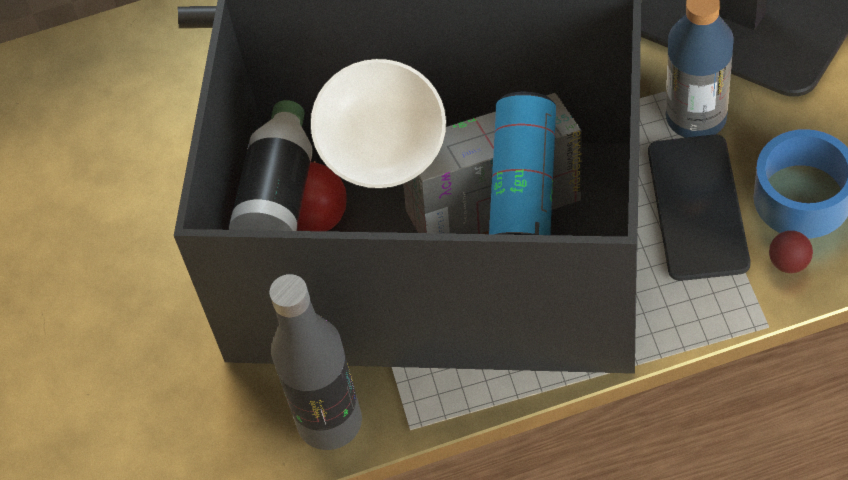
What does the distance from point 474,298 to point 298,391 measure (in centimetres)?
16.9

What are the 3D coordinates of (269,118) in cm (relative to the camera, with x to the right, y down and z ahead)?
(-15.3, -12.0, 172.0)

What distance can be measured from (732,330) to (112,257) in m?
0.601

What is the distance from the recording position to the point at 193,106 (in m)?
1.791

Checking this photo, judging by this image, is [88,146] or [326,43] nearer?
[326,43]

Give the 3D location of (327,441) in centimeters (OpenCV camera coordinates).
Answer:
(-8.6, 18.0, 155.0)

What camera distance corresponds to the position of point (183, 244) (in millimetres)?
1447

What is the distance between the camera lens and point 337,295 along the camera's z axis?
1.498 m

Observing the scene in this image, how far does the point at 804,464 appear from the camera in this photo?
2.432m

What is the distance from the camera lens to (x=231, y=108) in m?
1.602

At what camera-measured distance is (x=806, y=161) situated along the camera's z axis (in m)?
1.673

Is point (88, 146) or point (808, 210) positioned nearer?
point (808, 210)

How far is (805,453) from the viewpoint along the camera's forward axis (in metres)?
2.440

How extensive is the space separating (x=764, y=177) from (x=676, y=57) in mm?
139

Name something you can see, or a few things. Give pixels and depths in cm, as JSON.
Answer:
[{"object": "bottle", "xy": [312, 368], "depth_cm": 144.3}]

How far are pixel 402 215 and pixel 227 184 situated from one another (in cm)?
18.7

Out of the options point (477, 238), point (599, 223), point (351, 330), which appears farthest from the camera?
point (599, 223)

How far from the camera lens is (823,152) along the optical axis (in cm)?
165.1
